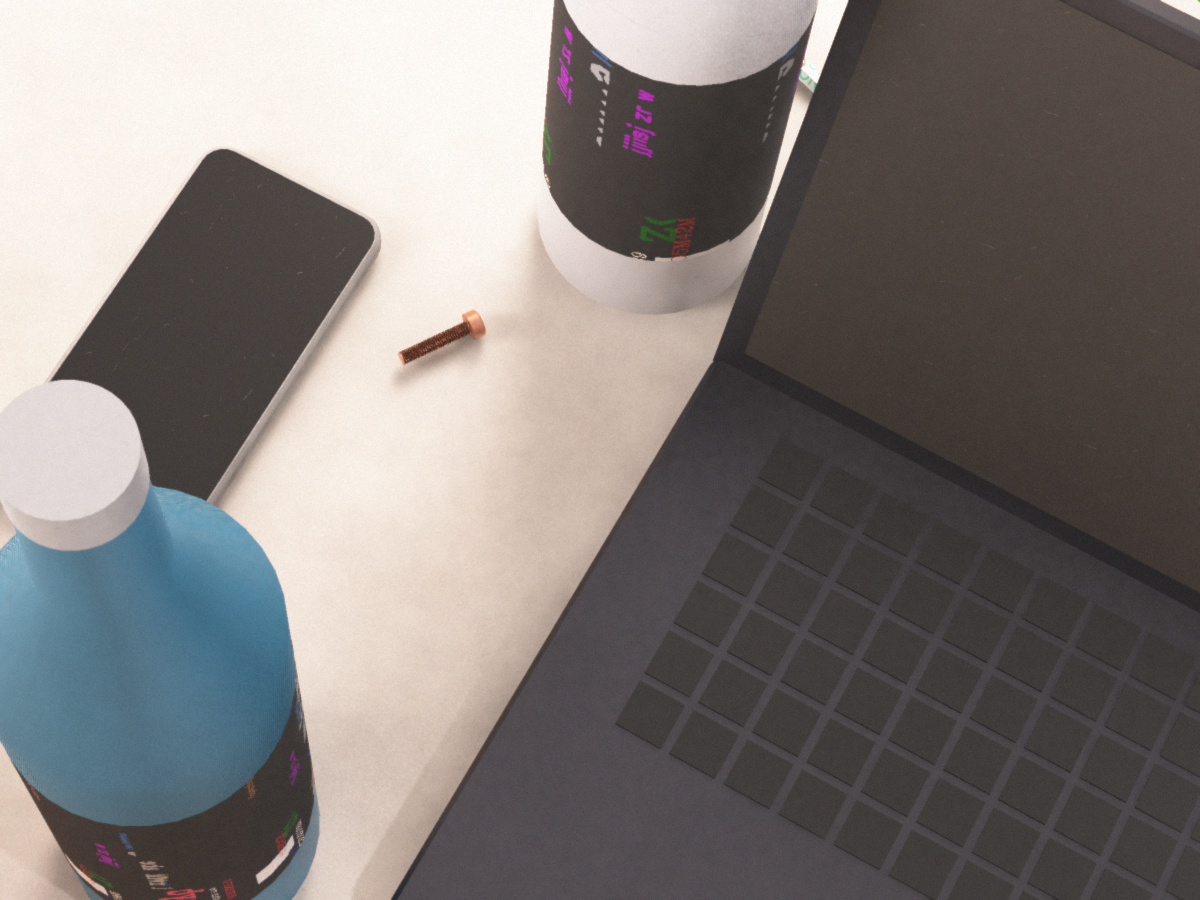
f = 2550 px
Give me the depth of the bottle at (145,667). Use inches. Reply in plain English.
I'd say 22.3 inches.
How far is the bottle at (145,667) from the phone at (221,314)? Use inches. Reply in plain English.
~11.3 inches
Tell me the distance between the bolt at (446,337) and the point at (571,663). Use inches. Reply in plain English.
roughly 4.8 inches
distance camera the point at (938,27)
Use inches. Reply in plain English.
27.8 inches from the camera.
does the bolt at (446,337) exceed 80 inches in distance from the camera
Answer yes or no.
no
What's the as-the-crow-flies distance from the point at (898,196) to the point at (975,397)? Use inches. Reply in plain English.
approx 3.0 inches
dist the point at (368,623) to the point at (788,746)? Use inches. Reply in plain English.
Straight line: 5.4 inches.
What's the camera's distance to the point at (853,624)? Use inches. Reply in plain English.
About 31.7 inches.
